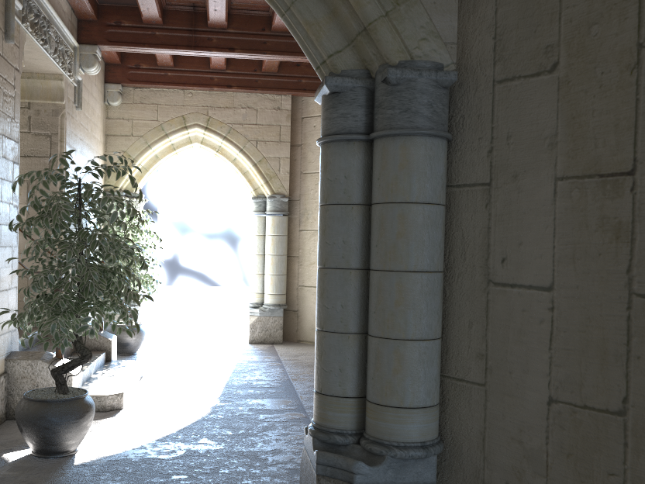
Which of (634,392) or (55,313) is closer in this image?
(634,392)

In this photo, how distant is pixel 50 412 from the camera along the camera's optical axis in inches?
135

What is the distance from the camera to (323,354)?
2509 mm

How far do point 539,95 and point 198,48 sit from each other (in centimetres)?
476

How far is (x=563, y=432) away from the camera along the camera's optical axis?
2.08m

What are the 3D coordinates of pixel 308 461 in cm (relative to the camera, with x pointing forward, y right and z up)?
(261, -6, -84)

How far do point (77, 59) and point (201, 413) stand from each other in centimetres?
342

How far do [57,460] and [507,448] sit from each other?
93.2 inches

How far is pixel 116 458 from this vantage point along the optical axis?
354 cm

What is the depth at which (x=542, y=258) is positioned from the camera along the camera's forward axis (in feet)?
7.11

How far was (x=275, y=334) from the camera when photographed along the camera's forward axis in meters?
8.07

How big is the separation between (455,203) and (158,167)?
6215mm

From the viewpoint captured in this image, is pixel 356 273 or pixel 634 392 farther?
pixel 356 273

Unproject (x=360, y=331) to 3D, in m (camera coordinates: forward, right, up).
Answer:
(2.47, 0.14, -0.32)

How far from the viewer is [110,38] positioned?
6.28 m

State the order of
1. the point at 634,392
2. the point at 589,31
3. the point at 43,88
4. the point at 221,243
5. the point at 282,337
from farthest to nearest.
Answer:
the point at 221,243 > the point at 282,337 > the point at 43,88 > the point at 589,31 > the point at 634,392

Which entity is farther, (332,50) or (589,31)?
(332,50)

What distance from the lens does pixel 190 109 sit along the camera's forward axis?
7977 millimetres

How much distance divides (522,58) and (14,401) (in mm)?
3625

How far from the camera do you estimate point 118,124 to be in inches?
309

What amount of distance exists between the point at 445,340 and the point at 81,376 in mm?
3009

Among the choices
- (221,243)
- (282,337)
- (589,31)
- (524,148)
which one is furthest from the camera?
(221,243)

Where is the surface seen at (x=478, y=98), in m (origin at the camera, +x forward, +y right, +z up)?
(2.39, 0.53, 0.49)
